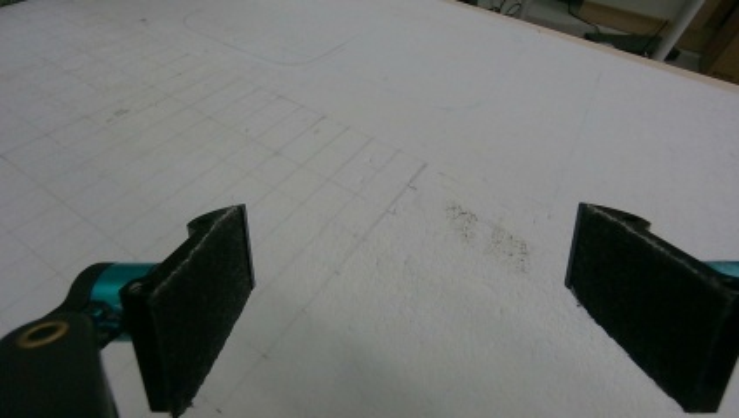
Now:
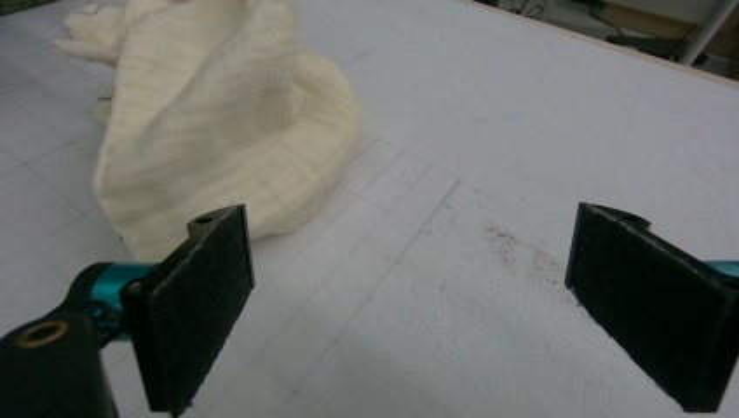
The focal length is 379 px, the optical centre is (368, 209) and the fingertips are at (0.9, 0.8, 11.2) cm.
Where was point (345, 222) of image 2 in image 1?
[315, 203]
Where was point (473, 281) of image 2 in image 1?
[434, 254]
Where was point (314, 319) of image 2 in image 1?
[284, 292]
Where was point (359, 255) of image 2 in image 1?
[328, 233]
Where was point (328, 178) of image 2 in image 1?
[299, 164]
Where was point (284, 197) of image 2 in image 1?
[257, 183]
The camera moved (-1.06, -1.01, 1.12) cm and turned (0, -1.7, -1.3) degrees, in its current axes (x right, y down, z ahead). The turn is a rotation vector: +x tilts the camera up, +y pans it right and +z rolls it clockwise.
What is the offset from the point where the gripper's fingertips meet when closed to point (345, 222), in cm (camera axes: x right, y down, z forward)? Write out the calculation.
Same point in image 1: (315, 203)
Lens distortion: small
Corrected for the turn = (315, 203) rotated by (0, 1.7, 1.3) degrees = (327, 202)
Parallax in y = 202 − 222 = -20 px
Pixels from centre = 202 − 209 = -7 px
Depth = (focal length × move down − pixels from centre × move ahead) ÷ parallax = (379 × (-1.01) − (-7) × 1.12) ÷ (-20) = (-382.79 − (-7.84)) ÷ (-20) = -374.95 ÷ (-20) = 18.7 cm
Right of the camera = (x − centre x) × depth ÷ focal length = (345 − 368) × 18.7 ÷ 379 = -1.1 cm
Down from the camera = (y − centre y) × depth ÷ focal length = (222 − 209) × 18.7 ÷ 379 = 0.6 cm
Offset = (right, down, depth) − fingertips = (-1.1, 0.6, 18.7) − (0.9, 0.8, 11.2) = (-2.0, -0.2, 7.5) cm
If I closed now, would that point be between the fingertips? no
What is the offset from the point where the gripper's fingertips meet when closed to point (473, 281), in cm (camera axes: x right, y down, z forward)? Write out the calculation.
Same point in image 1: (434, 254)
Lens distortion: small
Corrected for the turn = (434, 254) rotated by (0, 1.7, 1.3) degrees = (445, 256)
Parallax in x = 445 − 473 = -28 px
Pixels from centre = 445 − 368 = 77 px
Depth = (focal length × move right − pixels from centre × move ahead) ÷ parallax = (379 × (-1.06) − 77 × 1.12) ÷ (-28) = (-401.74 − 86.24) ÷ (-28) = -487.98 ÷ (-28) = 17.4 cm
Right of the camera = (x − centre x) × depth ÷ focal length = (473 − 368) × 17.4 ÷ 379 = 4.8 cm
Down from the camera = (y − centre y) × depth ÷ focal length = (281 − 209) × 17.4 ÷ 379 = 3.3 cm
Offset = (right, down, depth) − fingertips = (4.8, 3.3, 17.4) − (0.9, 0.8, 11.2) = (3.9, 2.5, 6.2) cm
If I closed now, would that point be between the fingertips? no
